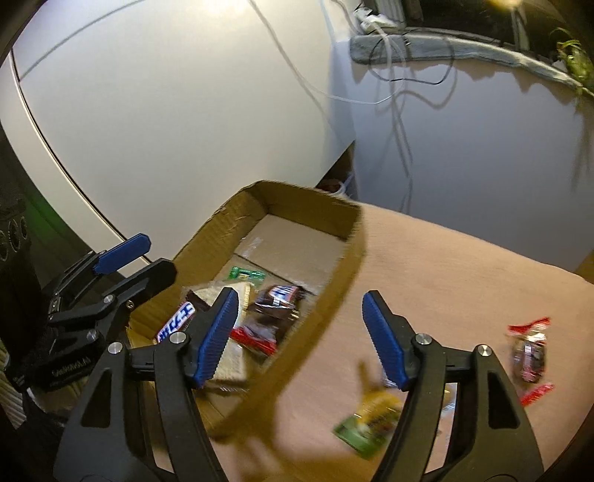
Which is nearer in depth, the cardboard box at column 356, row 237 or the spot at column 212, row 352?
Answer:
The spot at column 212, row 352
In this picture, how far from the camera is the spot at column 142, row 123? Report lengths in cm.
Answer:
About 21.5cm
i need the depth for the spot at column 388, row 235
Report lengths in cm.
Answer:
About 25.3cm
depth from camera for the spot at column 333, row 136
Report lengths in cm.
Answer:
About 57.3cm
What's the distance from my viewpoint to the spot at column 467, row 169? Report lengths in cm.
Answer:
About 48.5cm
How far are the cardboard box at column 356, row 237 and the spot at column 142, row 123 from each other? Report lengths in cm.
Answer:
About 28.7cm
If I drew a straight line from the spot at column 333, row 136 to the spot at column 212, row 352, how long would it be? Report lengths in cm.
Answer:
About 59.9cm
What's the distance between the spot at column 183, row 378 and the spot at column 180, row 359? Report lengths in cm.
Answer:
About 1.0cm
